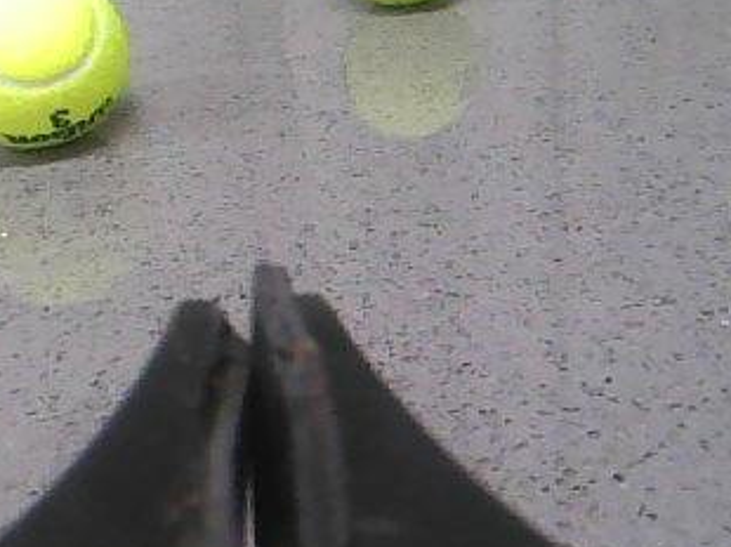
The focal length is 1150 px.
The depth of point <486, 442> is 262 mm.
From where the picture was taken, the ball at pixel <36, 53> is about 396 mm away.
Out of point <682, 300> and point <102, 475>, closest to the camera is point <102, 475>.
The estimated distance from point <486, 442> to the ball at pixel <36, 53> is 225 mm.
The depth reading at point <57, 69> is 398 mm.
